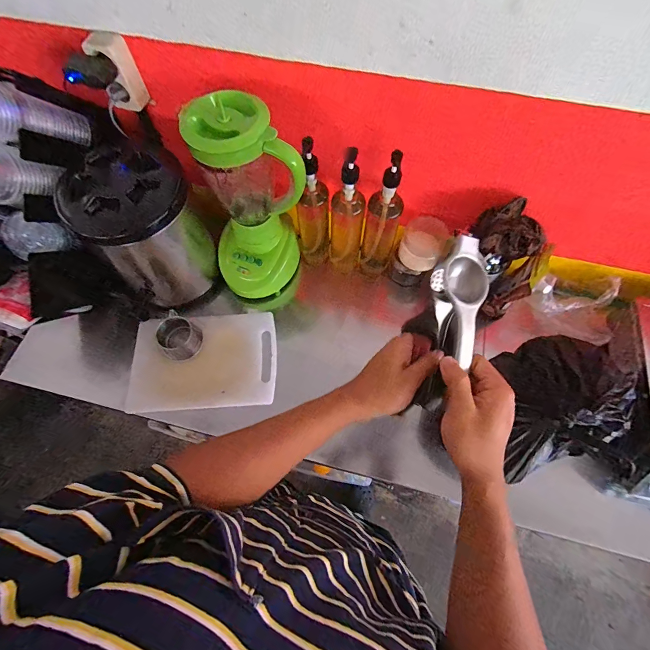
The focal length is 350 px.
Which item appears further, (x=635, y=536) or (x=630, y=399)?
(x=635, y=536)

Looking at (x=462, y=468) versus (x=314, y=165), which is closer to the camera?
(x=462, y=468)

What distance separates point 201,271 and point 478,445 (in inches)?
26.10

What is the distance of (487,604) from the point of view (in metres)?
0.336

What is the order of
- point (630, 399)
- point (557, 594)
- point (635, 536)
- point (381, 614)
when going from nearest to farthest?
1. point (381, 614)
2. point (630, 399)
3. point (635, 536)
4. point (557, 594)

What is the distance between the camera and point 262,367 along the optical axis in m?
0.744

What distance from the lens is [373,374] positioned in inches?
15.78

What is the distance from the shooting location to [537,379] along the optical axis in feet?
1.996

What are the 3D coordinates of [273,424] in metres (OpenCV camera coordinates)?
(-0.059, 0.112, 0.392)

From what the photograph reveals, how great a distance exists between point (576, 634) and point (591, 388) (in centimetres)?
123.4

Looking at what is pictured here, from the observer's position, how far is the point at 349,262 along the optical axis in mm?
839

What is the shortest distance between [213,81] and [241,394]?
63.9 cm

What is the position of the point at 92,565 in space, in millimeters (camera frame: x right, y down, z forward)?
(-157, 162, 234)

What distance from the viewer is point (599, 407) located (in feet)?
1.803

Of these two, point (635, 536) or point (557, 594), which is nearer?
point (635, 536)

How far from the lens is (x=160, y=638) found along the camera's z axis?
25.2cm

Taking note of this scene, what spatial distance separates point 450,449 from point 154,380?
65.3cm

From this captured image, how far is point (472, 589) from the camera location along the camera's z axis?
0.347 meters

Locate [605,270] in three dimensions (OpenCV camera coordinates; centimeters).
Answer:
(57.3, -11.1, 70.9)

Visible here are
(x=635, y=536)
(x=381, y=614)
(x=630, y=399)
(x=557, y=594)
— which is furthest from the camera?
(x=557, y=594)

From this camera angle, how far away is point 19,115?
21.96 inches

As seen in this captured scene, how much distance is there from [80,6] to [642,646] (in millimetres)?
2659

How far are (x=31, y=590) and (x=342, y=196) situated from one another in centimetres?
62.7
